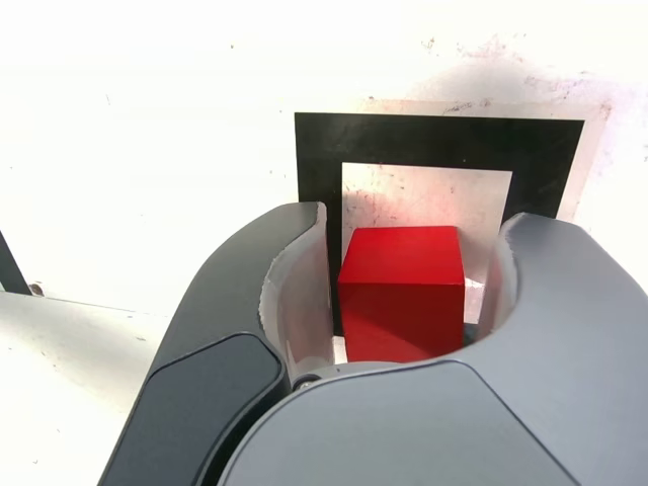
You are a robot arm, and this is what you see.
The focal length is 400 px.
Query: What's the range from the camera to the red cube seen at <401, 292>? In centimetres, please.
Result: Approximately 12.4 cm
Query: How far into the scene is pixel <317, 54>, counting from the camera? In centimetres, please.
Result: Approximately 13.5 cm
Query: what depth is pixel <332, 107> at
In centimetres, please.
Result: Approximately 14.2 cm
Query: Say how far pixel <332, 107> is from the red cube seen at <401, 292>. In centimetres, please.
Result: Approximately 7.0 cm
